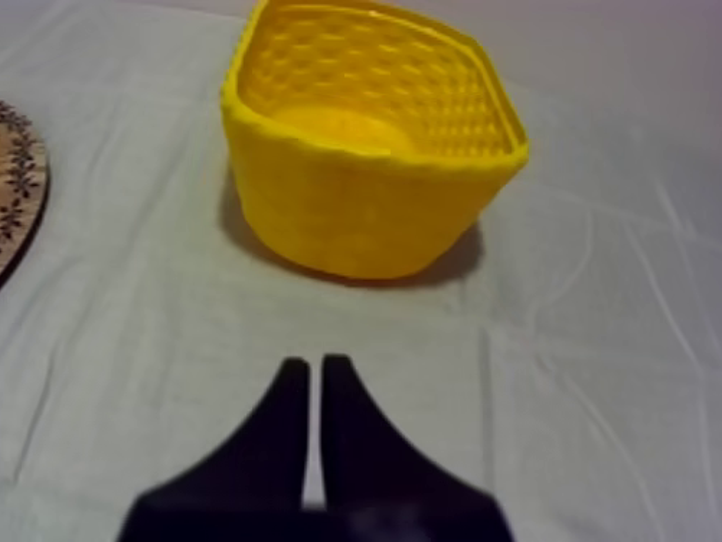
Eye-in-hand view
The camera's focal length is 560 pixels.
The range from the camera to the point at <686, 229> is 20.0 inches.
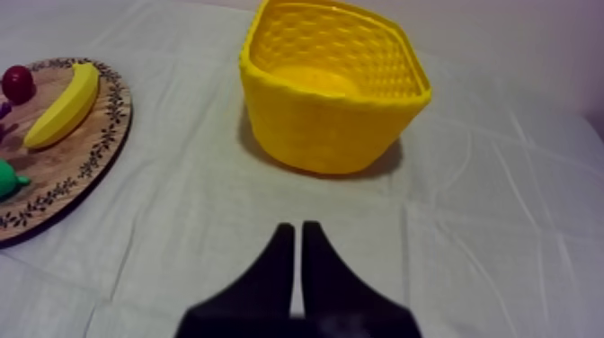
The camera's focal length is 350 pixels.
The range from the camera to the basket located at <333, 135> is 11.9 inches.
